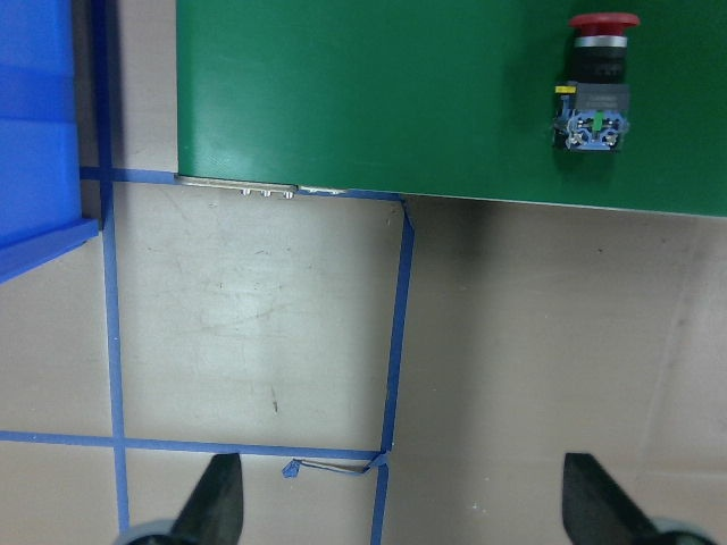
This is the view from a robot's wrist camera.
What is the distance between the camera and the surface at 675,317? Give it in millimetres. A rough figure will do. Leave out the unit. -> 458
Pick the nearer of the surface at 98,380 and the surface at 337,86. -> surface at 337,86
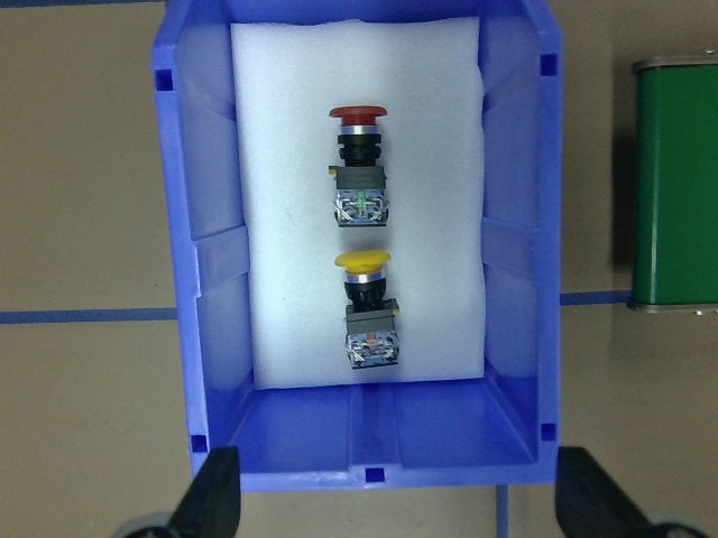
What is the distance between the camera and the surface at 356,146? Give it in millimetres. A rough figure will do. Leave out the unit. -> 339
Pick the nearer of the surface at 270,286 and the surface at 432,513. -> surface at 270,286
